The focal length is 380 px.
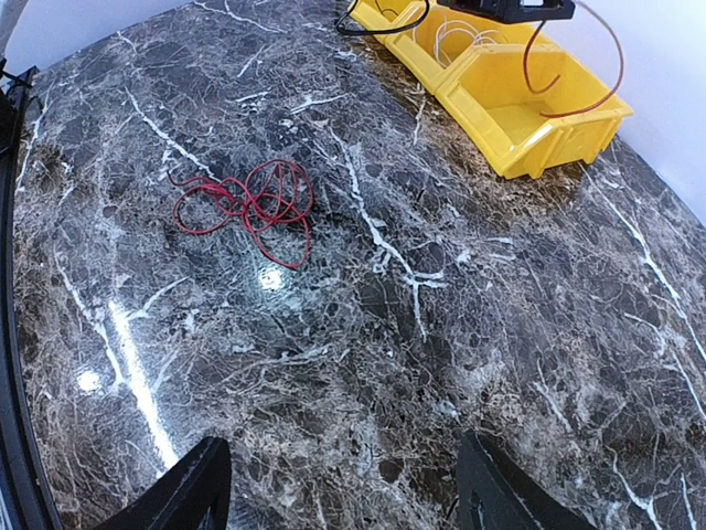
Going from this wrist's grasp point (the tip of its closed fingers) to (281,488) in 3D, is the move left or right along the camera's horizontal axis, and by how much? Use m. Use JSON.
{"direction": "left", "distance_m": 0.039}

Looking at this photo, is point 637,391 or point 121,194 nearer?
point 637,391

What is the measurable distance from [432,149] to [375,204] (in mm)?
93

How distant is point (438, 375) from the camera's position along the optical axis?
0.807 feet

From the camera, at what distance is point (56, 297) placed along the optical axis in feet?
0.887

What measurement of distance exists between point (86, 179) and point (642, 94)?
0.682m

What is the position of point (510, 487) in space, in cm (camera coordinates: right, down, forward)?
(3.6, 4.7, 6.6)

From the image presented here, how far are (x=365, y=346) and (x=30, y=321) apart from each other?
29.8 centimetres

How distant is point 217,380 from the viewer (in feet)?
0.797

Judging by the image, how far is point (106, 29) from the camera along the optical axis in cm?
54.6

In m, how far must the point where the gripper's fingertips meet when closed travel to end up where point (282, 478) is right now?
0.149

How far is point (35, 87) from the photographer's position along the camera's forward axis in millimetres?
463

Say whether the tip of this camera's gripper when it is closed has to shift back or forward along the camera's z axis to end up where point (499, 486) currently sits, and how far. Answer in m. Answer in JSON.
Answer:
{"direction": "back", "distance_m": 0.024}

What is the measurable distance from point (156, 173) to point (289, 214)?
152 mm

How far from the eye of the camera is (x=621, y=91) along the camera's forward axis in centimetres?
37.5

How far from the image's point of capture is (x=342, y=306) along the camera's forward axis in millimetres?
271

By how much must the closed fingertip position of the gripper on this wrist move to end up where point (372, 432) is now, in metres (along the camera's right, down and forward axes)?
(0.019, 0.055, 0.134)

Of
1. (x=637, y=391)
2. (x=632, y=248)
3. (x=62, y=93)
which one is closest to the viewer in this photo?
(x=637, y=391)

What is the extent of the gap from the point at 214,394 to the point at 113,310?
0.376 ft

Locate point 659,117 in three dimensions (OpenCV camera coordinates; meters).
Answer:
(0.409, -0.191, 0.343)

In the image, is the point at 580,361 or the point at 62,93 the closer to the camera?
the point at 580,361

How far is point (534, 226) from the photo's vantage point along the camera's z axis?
30.8cm

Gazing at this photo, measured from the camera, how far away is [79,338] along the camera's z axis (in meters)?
0.253

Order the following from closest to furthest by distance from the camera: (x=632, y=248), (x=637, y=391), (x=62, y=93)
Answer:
(x=637, y=391) → (x=632, y=248) → (x=62, y=93)

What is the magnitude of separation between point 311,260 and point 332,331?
60 mm

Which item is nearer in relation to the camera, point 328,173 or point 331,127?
point 328,173

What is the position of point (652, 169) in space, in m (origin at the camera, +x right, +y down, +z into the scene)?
(0.394, -0.123, 0.359)
